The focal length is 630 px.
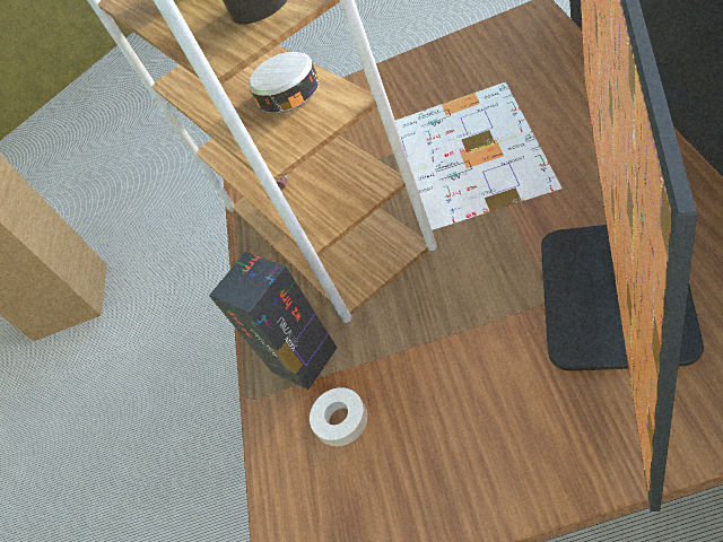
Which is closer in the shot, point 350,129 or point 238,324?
point 238,324

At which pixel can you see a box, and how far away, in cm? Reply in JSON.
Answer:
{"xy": [275, 318], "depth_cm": 75.2}

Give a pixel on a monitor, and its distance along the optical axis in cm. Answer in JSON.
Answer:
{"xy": [641, 237], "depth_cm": 40.0}

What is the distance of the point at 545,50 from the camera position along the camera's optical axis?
45.37 inches

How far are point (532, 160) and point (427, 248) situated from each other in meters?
0.23

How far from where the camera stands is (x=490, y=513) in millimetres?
676

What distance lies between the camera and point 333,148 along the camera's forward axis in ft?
3.05

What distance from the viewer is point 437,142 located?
42.62 inches

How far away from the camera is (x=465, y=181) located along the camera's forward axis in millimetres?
1003

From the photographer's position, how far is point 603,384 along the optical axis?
2.383 feet

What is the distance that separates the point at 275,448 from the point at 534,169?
1.851ft

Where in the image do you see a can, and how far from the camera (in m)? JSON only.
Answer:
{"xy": [284, 82], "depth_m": 0.758}

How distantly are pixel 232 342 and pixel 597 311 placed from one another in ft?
4.93

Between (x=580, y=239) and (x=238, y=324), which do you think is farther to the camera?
(x=580, y=239)

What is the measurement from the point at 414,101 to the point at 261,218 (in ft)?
1.20

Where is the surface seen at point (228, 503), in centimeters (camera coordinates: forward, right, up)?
(172.1, -36.3, -63.5)

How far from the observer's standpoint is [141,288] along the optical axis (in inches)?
94.35

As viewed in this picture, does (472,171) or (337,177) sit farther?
(472,171)

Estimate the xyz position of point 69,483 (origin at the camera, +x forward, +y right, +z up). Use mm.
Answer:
(1929, -896, -653)

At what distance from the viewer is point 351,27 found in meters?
0.66
